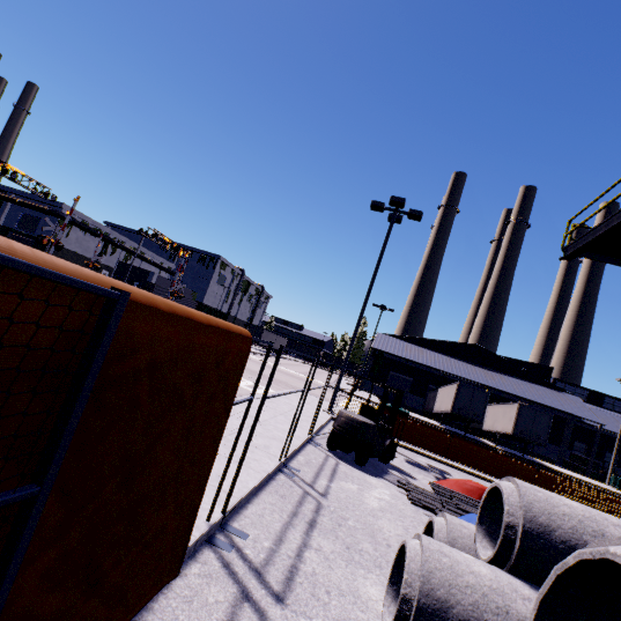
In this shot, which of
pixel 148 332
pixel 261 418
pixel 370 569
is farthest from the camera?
pixel 261 418

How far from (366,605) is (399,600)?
2.86 ft

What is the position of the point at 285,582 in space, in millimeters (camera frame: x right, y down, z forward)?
(-273, 2816, 3850)

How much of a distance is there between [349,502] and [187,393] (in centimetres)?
578

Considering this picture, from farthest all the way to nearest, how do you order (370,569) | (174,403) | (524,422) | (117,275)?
(117,275) > (524,422) > (370,569) > (174,403)

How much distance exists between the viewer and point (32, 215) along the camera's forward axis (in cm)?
5244

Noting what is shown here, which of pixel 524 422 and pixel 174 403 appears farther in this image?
pixel 524 422

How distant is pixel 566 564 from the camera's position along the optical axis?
2.59 meters

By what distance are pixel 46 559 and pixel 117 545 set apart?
0.55 m

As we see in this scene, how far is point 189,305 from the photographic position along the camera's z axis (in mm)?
58676

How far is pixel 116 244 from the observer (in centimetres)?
6116

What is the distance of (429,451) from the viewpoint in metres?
15.9

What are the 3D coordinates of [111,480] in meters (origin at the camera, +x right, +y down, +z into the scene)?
(-0.91, 0.78, 1.65)

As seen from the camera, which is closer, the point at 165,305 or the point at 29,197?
the point at 165,305

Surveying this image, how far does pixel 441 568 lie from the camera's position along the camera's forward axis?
3.45 meters

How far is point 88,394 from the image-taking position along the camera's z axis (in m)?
1.21

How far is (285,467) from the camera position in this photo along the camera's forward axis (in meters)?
7.44

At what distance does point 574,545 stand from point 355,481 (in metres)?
5.10

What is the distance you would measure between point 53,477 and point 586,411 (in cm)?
5167

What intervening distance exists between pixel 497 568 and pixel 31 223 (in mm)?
66682

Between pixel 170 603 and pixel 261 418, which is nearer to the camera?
pixel 170 603

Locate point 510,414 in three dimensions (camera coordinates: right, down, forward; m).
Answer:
(17.31, 9.08, 33.29)

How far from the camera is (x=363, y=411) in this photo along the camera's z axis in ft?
35.1
